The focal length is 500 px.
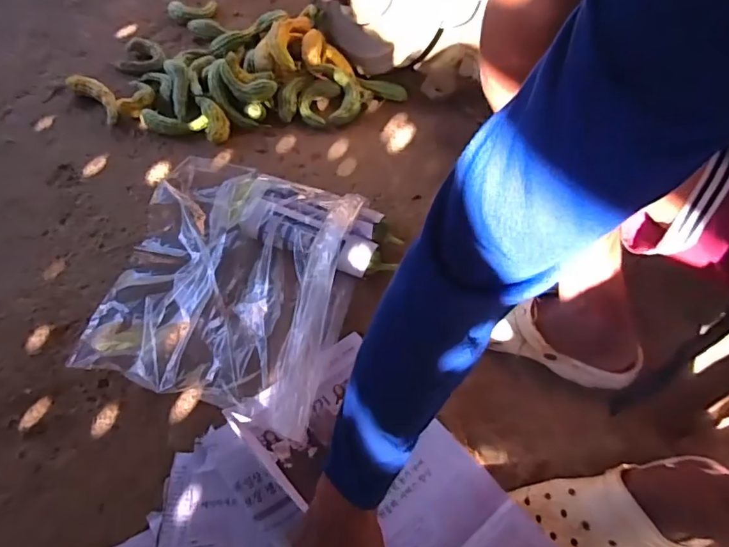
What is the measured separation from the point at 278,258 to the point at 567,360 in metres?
0.402

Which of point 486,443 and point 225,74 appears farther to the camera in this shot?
point 225,74

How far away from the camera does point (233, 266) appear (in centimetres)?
71.6

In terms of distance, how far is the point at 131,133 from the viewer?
84.0cm

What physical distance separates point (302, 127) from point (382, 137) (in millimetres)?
140

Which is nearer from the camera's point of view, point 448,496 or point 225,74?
point 448,496

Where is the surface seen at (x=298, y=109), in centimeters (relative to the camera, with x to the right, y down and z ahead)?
(-11.5, -28.6, 86.8)

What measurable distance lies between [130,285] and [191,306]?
0.104 m

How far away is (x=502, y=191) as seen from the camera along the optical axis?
268 mm

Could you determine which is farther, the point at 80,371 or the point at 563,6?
the point at 80,371

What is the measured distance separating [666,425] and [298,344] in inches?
18.00

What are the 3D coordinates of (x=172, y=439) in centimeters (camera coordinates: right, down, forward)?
(-22.4, 19.4, 57.8)

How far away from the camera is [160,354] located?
0.621 meters

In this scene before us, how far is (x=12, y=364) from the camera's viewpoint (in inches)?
24.09

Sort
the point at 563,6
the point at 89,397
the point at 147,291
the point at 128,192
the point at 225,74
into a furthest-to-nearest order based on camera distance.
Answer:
1. the point at 225,74
2. the point at 128,192
3. the point at 147,291
4. the point at 89,397
5. the point at 563,6

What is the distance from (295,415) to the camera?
23.27 inches

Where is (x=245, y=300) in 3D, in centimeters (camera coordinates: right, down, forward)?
(-16.1, 3.7, 67.3)

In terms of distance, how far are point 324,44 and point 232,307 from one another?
539mm

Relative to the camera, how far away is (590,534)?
1.700ft

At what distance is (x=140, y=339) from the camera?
629 millimetres

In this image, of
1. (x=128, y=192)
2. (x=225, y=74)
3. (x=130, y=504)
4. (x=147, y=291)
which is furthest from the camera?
(x=225, y=74)

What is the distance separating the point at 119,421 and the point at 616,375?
601 mm

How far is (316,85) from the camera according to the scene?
89.7 centimetres
